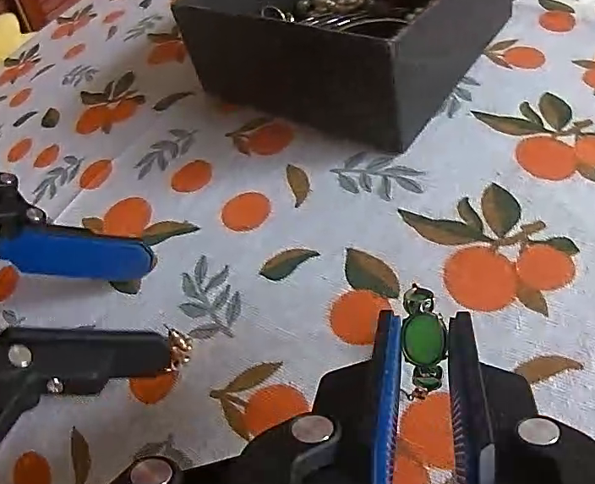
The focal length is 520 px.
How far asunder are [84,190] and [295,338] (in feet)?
0.482

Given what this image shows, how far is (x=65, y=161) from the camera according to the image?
0.276 meters

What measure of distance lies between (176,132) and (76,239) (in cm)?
10.1

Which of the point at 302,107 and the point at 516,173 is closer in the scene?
the point at 516,173

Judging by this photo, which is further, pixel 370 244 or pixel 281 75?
pixel 281 75

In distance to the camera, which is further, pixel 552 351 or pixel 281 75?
pixel 281 75

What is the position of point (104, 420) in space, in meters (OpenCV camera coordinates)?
(-0.073, 0.065, 0.174)

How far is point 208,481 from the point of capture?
0.080 metres

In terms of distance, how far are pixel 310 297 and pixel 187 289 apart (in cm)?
5.0

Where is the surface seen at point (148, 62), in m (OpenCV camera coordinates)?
(-0.102, -0.113, 0.319)

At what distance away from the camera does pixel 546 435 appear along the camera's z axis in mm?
73

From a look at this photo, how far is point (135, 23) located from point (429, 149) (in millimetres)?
275

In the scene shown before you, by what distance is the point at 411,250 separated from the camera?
0.601 feet

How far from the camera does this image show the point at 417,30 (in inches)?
7.04

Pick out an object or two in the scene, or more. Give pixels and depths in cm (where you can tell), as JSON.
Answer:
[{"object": "black box", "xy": [360, 37], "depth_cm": 17.3}, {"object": "green-stone bracelet", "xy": [423, 339]}]

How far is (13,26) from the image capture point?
2.106 feet

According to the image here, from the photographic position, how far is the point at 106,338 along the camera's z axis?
5.82 inches

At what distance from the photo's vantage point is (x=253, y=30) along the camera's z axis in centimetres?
20.7
